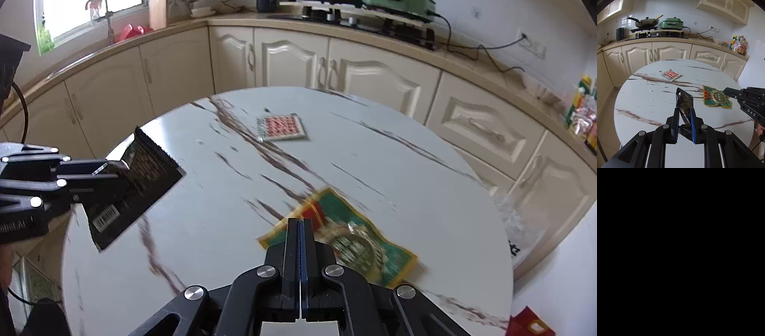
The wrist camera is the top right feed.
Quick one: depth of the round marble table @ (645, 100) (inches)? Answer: 9.9 in.
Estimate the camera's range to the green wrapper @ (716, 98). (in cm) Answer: 28.9 cm.
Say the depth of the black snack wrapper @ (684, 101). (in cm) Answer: 13.3 cm.
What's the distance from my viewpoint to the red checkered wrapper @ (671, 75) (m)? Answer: 0.373 m.
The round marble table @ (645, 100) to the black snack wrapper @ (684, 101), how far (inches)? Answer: 6.9 in.
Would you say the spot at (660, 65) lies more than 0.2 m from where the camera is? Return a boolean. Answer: True
